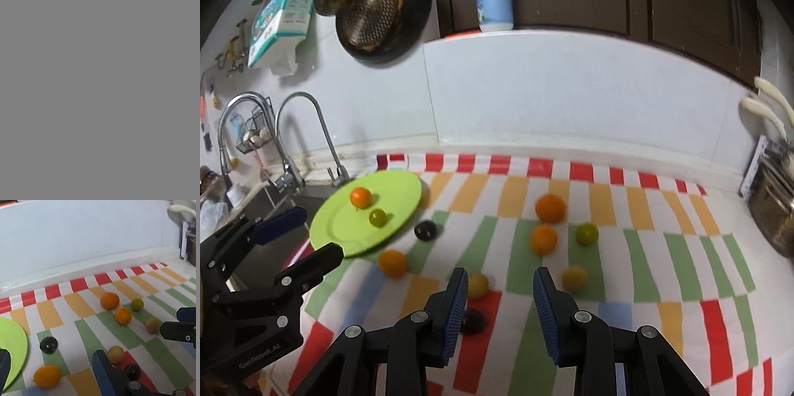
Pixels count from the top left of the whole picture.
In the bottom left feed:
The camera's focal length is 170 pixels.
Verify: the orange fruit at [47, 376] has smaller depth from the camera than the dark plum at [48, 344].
Yes
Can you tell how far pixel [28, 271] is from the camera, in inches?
Approximately 15.8 in
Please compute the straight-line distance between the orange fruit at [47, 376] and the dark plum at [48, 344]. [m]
Approximately 0.064 m
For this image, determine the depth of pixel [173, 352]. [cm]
Approximately 26.0 cm
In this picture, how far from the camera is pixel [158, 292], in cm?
Approximately 43.4 cm
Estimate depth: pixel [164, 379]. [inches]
Approximately 8.6 in
